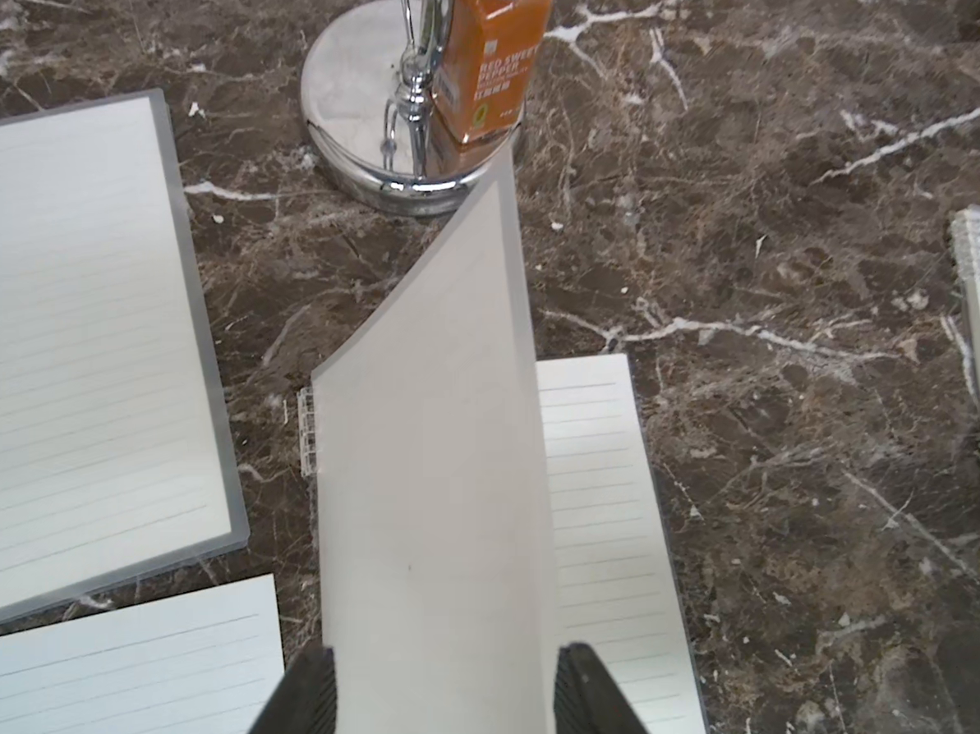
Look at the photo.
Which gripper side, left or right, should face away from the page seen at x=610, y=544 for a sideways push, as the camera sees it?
left
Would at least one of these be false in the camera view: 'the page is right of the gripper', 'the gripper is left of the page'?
no
